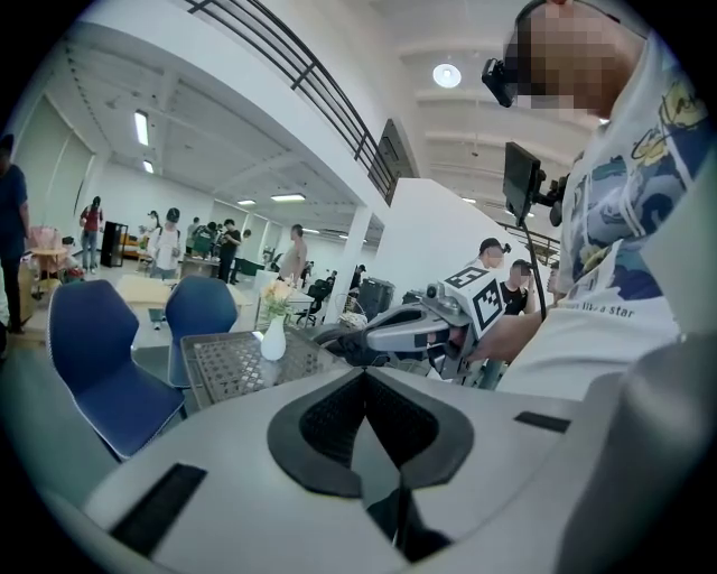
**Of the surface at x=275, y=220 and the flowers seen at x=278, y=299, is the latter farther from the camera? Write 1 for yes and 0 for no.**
0

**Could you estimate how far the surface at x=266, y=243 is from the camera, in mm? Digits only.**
5072

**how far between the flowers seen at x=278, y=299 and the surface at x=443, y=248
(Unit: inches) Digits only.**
133.5

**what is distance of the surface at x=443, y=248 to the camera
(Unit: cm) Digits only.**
322.0

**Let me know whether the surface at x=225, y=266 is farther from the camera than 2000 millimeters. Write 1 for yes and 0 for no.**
1

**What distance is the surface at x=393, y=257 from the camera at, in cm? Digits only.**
365.7

